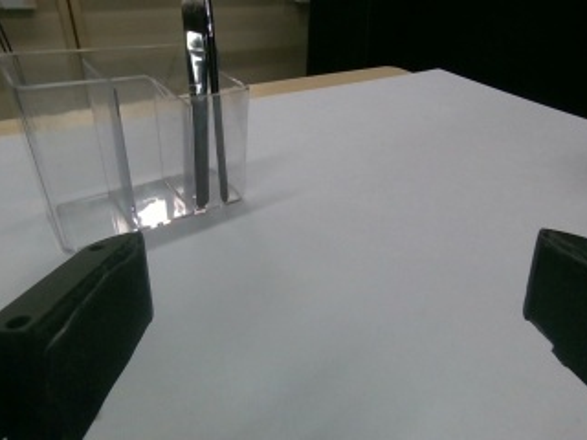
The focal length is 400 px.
- Tell me the distance from the viewpoint to the holder at pixel (125,145). In metres, please. Return JSON.
- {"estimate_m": 0.224}
- Could you tell me how far apart point (0,109) and the holder at pixel (125,145) really are? In metres, please. Return JSON.
- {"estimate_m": 1.305}
- the depth at the tweezers at pixel (204,101)? In metres, please. Return JSON.
- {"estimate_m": 0.239}
- what is distance between the tweezers at pixel (204,101) and point (281,374)
In metres, please. Return JSON.
- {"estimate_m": 0.160}
- What depth does the camera see point (281,374) at? In metres, please. Return JSON.
- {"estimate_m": 0.189}
- closer to camera: point (66,52) or point (514,400)? Return JSON.
- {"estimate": "point (514,400)"}
- State how much farther from the camera point (21,35) is than point (88,389). In metres, please. Return JSON.
- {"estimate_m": 1.091}
